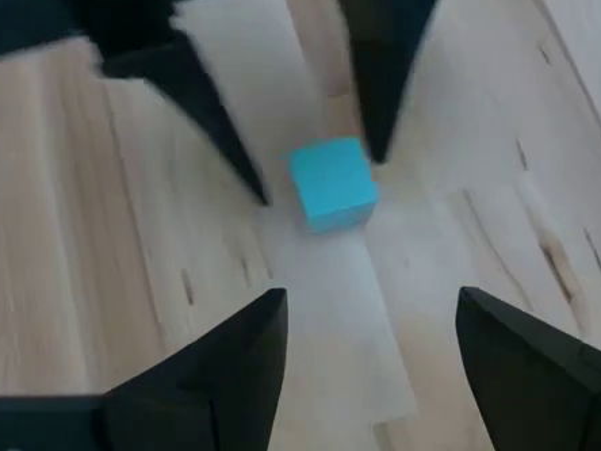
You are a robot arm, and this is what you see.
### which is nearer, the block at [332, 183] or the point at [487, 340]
The closer one is the point at [487, 340].

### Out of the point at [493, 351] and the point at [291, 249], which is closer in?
The point at [493, 351] is the nearer one.

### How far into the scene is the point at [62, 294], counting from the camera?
Its depth is about 7.9 inches.

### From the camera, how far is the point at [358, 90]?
7.4 inches.

